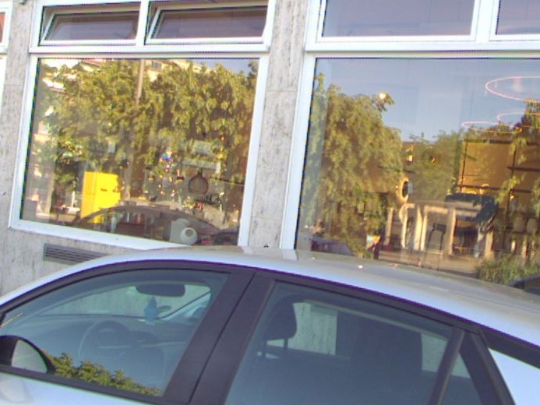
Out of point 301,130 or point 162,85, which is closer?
point 301,130

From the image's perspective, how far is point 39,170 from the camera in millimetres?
9089

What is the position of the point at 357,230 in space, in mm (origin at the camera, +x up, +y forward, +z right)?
(-710, 20277, 2281)

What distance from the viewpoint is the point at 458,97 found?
38.9 feet

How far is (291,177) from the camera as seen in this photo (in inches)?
278

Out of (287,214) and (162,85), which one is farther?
(162,85)

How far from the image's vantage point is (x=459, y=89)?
11.9m

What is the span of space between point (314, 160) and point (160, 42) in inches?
81.6

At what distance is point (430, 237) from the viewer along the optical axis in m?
11.9

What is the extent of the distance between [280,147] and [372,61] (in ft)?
3.63

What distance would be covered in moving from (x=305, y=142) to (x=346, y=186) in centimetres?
2070

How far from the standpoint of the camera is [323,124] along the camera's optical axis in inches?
292

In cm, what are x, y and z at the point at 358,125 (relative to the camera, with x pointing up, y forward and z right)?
(176, 1843, 210)

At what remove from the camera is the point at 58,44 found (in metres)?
8.70

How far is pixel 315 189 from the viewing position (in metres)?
7.39

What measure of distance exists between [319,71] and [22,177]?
12.6 feet

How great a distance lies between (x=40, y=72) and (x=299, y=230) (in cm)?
386

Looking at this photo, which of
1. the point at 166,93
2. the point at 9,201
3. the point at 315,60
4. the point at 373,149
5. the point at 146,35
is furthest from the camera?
the point at 373,149

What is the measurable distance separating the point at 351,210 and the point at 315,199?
53.2ft

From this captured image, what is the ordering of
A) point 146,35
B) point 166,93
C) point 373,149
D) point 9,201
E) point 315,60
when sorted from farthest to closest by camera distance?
1. point 373,149
2. point 166,93
3. point 9,201
4. point 146,35
5. point 315,60

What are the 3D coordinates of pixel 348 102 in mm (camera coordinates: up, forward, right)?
(1879, 15135, 1532)

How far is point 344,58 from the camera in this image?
6896 millimetres

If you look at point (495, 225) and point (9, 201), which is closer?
point (9, 201)
